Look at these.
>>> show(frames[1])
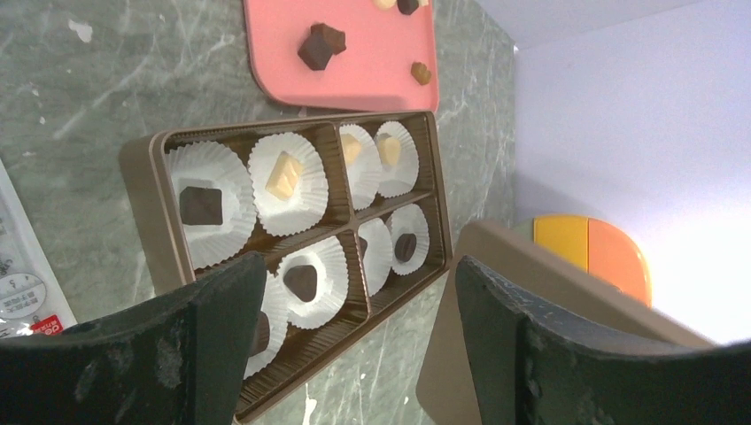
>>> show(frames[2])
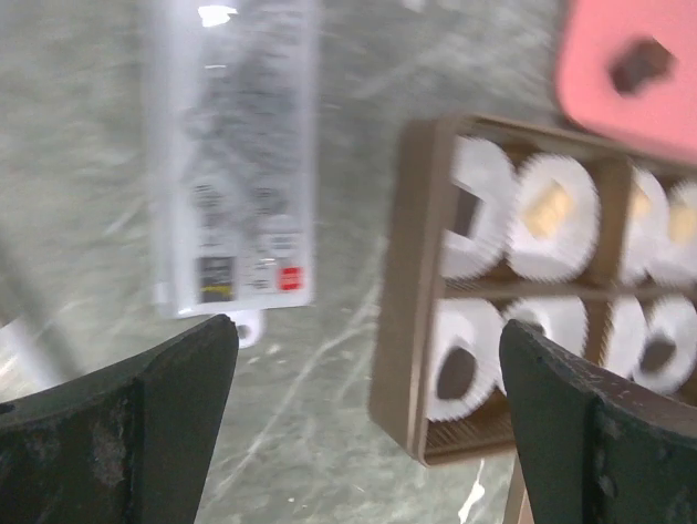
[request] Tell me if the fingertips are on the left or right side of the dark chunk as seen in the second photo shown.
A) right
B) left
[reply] B
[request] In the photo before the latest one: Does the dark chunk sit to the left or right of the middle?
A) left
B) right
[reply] A
